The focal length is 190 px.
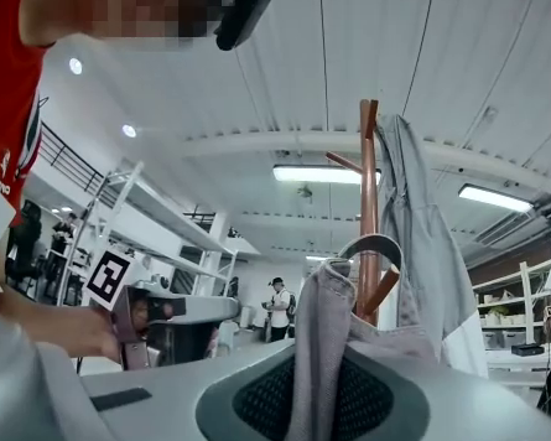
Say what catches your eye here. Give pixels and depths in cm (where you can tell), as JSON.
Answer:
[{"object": "coat stand", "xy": [369, 195], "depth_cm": 31.6}, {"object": "peg", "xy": [385, 286]}]

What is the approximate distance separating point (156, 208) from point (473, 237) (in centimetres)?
527.6

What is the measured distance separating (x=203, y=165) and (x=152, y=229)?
2.150 metres

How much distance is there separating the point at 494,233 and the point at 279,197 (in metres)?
4.189

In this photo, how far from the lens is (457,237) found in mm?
2691

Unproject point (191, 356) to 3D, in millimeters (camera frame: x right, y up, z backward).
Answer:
(-103, -148, -180)

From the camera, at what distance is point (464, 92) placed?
94.3 cm

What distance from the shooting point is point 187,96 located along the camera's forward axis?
1855 millimetres

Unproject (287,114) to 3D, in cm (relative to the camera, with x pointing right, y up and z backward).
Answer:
(8.8, 108.0, -181.0)

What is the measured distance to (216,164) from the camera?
2695mm

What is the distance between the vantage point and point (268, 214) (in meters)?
3.761

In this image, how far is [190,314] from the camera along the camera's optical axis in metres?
0.179

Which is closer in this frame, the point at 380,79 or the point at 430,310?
the point at 430,310

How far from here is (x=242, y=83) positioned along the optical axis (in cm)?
162.6

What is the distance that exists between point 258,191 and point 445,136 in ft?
8.797

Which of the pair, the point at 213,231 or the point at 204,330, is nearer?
the point at 204,330

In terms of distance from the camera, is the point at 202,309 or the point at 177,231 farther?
the point at 177,231

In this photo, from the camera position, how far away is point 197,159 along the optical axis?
2678 mm
